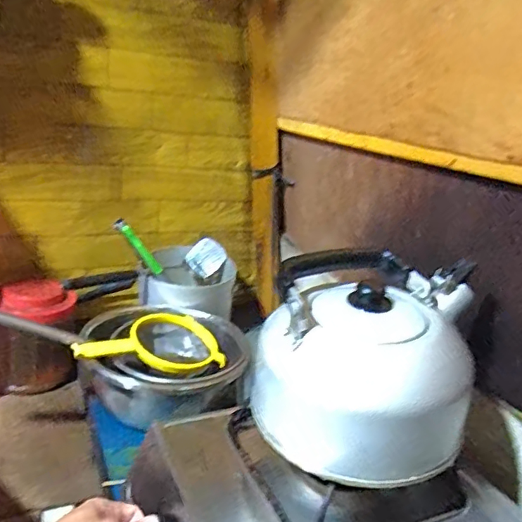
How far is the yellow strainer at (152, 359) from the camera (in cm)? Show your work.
Opposite edges: (70, 346), (225, 366)
Physical span ~ 23.7 cm
Span in the image = sqrt((225 - 70)**2 + (366 - 346)**2) = 156 px
Focal length ~ 500 px
Distance = focal length * physical span / span in the image = 500 * 23.7 / 156 = 76.0 cm
